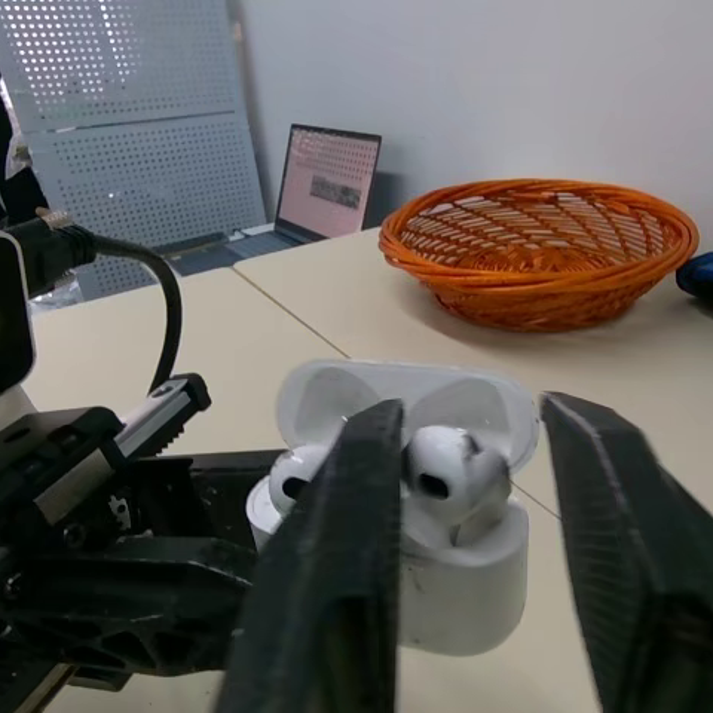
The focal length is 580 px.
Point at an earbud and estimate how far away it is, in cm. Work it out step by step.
Location: (297, 467)
Opposite edges: (272, 501), (311, 445)
Size in pixels = sqrt((311 - 272)^2 + (501 - 445)^2) = 68 px
Real size ≈ 1.2 cm
Depth = focal length * real size / size in pixels = 580 * 1.2 / 68 = 10.2 cm
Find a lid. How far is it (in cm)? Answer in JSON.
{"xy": [324, 392], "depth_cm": 11.7}
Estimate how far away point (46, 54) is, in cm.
118.6
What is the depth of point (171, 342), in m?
0.225
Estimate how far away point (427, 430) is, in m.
0.100
